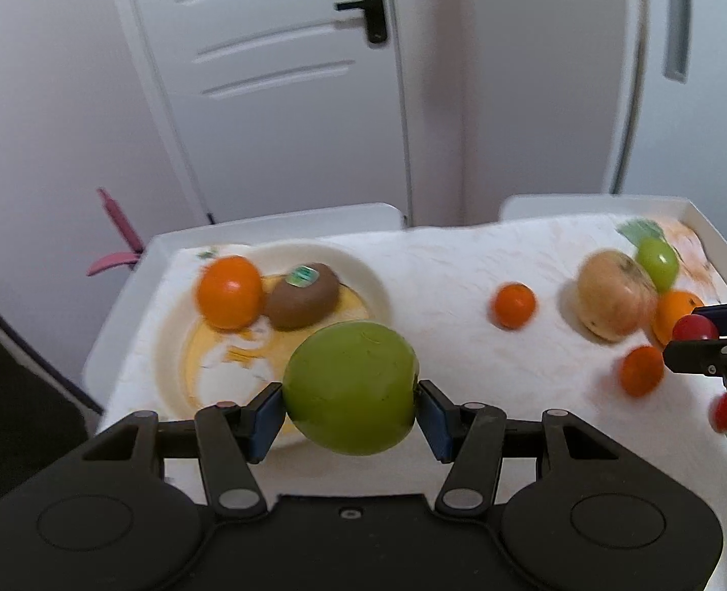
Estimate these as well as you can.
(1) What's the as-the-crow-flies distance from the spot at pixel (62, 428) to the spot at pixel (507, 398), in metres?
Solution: 0.661 m.
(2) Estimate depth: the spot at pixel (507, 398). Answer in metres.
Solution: 0.246 m.
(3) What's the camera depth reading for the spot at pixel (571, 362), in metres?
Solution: 0.257 m.
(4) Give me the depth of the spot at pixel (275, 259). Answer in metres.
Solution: 0.345 m.
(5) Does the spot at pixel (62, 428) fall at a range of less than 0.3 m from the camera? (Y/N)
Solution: N.
